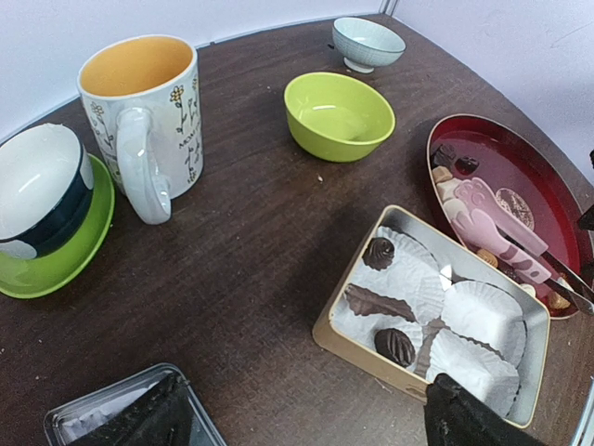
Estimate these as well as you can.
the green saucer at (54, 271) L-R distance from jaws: Left by 0.21 meters.
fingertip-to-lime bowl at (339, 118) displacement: Right by 0.03 meters, up by 0.07 meters and forward by 0.30 meters.
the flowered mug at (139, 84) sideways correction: Left by 0.14 meters.
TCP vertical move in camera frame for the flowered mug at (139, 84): Up.
